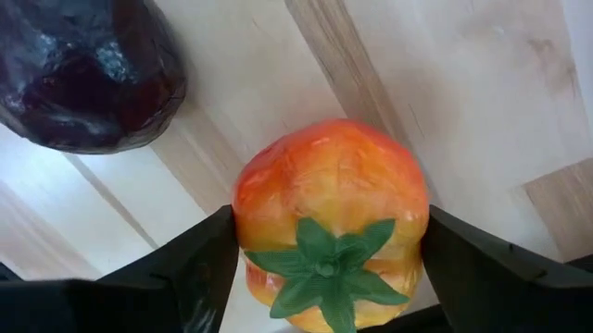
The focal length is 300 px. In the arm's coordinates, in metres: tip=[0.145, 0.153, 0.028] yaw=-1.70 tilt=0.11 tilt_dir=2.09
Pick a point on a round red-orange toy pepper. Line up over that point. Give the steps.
Round red-orange toy pepper: pixel (330, 189)
Where the gripper would land: (328, 218)
Offset right in the image ≈ 0.000 m
Offset up in the image ≈ 0.021 m
Image right, in the arm's axes = (cos(yaw), sin(yaw)) = (cos(-1.70), sin(-1.70)) = (-0.129, -0.992)
Image up, in the arm's axes = (-sin(yaw), cos(yaw)) = (0.992, -0.129)
Move = offset right * image right + offset up * image up = 0.000 * (-0.129, -0.992) + 0.021 * (0.992, -0.129) = (0.021, -0.003) m
Goal = tip + move = (0.145, 0.153) + (0.021, -0.003) = (0.166, 0.150) m
Length of the move = sqrt(0.021^2 + (-0.003)^2) = 0.021 m
Lined up to begin with (within 0.02 m)? 0.021 >= 0.02, so no
